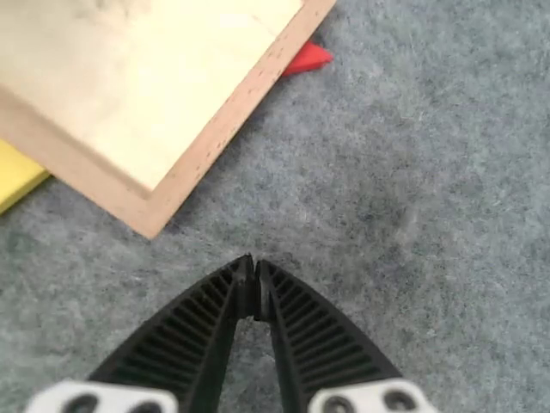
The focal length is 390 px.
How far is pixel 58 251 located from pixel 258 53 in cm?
10.0

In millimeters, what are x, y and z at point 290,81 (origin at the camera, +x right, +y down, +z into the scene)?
(3, -52, 161)

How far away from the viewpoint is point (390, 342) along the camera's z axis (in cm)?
15.8

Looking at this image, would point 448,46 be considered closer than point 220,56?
No

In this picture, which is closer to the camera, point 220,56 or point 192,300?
point 192,300

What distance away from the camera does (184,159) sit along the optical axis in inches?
5.28

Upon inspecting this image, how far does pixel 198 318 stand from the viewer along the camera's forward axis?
3.91 inches

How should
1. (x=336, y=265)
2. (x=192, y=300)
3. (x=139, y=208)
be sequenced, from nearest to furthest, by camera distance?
(x=192, y=300), (x=139, y=208), (x=336, y=265)

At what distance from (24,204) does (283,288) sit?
0.289 feet

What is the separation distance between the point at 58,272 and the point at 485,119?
0.630ft

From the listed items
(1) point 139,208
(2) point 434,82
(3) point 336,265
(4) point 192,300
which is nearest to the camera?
(4) point 192,300

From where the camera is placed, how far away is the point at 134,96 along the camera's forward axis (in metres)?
0.15

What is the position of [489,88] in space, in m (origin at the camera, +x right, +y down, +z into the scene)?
(0.101, -0.058, 0.191)

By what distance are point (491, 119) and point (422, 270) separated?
0.277ft

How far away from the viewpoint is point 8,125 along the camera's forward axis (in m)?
0.13

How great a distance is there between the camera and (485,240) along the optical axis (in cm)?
17.9

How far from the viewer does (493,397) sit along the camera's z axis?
170mm

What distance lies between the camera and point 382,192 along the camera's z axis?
16.7cm

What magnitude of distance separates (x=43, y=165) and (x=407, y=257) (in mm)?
140

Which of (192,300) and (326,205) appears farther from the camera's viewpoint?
(326,205)

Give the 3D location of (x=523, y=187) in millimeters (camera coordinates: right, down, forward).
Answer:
(117, -10, 190)

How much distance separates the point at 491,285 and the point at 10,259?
190 millimetres

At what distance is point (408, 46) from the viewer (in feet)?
0.59
